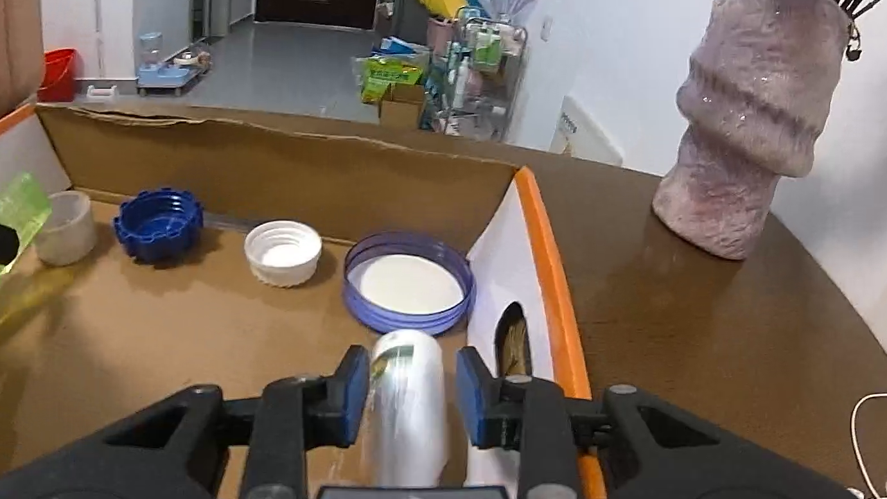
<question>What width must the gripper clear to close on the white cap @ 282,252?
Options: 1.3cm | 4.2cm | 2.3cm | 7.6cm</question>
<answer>4.2cm</answer>
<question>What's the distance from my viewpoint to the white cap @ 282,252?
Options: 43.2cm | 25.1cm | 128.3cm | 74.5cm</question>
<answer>25.1cm</answer>
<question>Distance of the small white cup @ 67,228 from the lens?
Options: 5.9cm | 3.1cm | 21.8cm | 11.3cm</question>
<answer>21.8cm</answer>
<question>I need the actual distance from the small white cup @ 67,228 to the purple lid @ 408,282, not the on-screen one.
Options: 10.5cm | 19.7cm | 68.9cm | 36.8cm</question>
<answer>19.7cm</answer>
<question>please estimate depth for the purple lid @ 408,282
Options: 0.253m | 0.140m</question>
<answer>0.253m</answer>
